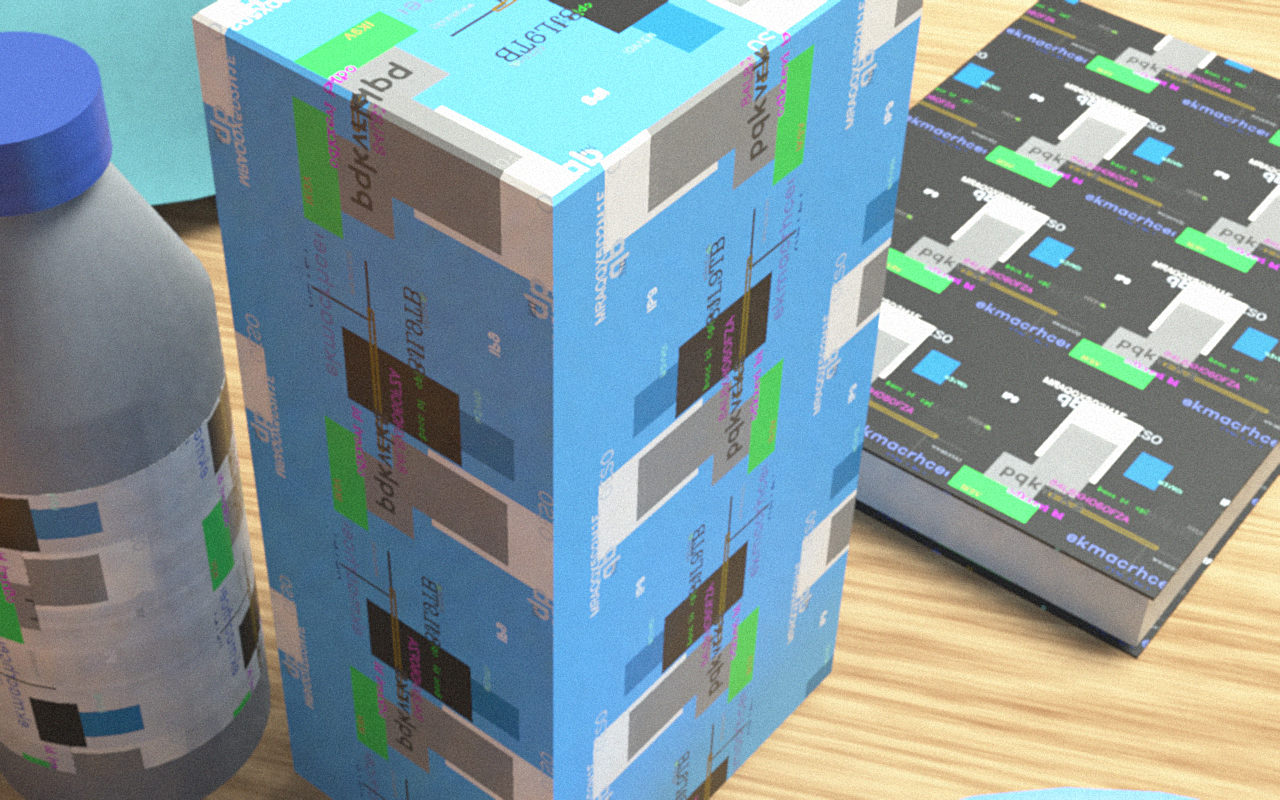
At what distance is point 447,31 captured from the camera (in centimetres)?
28.9

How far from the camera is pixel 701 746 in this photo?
38.8cm

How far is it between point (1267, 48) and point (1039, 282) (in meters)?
0.157

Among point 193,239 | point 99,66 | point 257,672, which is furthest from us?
point 99,66

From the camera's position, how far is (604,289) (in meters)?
0.282

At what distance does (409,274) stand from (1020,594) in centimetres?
19.9

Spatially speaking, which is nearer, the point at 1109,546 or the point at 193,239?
the point at 1109,546

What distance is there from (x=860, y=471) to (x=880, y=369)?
25 mm

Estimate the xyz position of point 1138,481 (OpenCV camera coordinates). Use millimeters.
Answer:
(105, 17, 445)

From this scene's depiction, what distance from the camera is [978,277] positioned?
0.493m

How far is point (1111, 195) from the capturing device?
0.518 meters

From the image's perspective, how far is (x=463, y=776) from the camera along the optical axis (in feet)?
1.186

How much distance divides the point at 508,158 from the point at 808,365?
0.095m

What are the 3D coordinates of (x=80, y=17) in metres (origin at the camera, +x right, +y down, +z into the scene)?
(-0.156, -0.106, 0.590)

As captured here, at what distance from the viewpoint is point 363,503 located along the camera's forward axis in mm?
333

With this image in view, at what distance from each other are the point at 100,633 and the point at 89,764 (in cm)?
3.6

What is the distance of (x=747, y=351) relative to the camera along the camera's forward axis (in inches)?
12.88

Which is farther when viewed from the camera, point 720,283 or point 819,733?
point 819,733

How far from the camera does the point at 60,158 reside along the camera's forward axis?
31.3 centimetres

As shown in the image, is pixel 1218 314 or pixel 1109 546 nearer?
pixel 1109 546

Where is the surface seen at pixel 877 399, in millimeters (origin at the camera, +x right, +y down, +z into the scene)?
(52, 0, 461)

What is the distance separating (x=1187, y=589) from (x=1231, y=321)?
2.81 inches

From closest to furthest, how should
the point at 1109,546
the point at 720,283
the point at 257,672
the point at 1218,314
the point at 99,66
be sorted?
1. the point at 720,283
2. the point at 257,672
3. the point at 1109,546
4. the point at 1218,314
5. the point at 99,66
